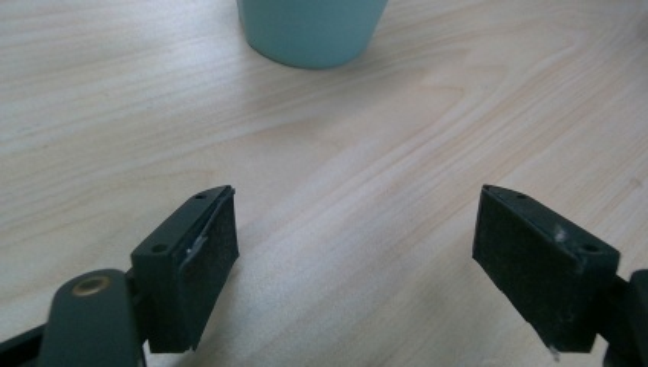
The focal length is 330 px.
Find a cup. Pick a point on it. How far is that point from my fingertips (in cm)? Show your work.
Where the fingertips would meet: at (352, 205), depth ≈ 11.4 cm
Cup: at (309, 34), depth ≈ 14.1 cm
Ahead = object depth - fingertip depth = 14.1 - 11.4 = 2.7 cm
Right of the fingertips ≈ -1.6 cm
Down from the fingertips ≈ -7.1 cm
Straight-line distance = √(ahead² + right² + down²) = √(2.7² + (-1.6)² + (-7.1)²) = 7.8 cm
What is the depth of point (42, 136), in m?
0.119
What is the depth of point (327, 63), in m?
0.158
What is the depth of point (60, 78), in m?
0.133
